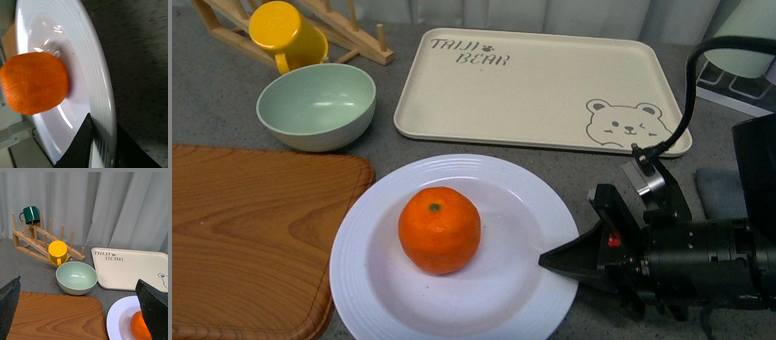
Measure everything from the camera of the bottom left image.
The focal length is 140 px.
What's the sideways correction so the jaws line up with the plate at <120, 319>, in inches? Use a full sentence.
The off-center distance of the plate at <120, 319> from the gripper centerline is 5.6 inches to the right.
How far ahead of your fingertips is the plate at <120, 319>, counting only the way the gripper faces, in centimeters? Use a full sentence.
Counting only the direction the gripper points, the plate at <120, 319> is ahead of the jaw tips by 16.2 centimeters.
